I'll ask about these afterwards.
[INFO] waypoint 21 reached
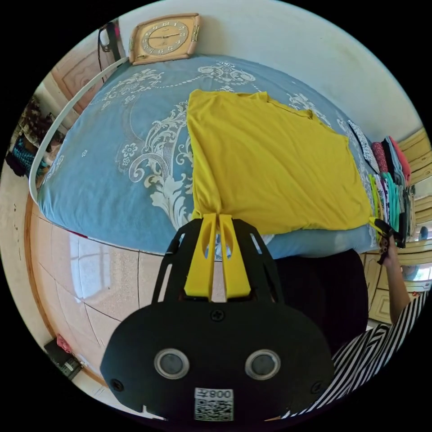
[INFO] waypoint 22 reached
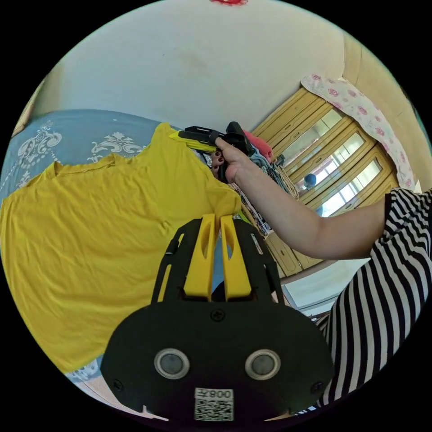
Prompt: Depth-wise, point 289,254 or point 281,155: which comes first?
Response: point 281,155

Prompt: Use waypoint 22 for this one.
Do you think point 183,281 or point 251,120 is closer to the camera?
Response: point 183,281

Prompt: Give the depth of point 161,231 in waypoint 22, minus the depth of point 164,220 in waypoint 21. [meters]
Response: 0.094

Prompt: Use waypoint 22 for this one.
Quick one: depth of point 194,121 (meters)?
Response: 0.861

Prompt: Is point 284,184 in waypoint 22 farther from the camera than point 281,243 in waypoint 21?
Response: yes

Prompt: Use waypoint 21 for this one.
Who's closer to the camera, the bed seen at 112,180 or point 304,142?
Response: bed seen at 112,180

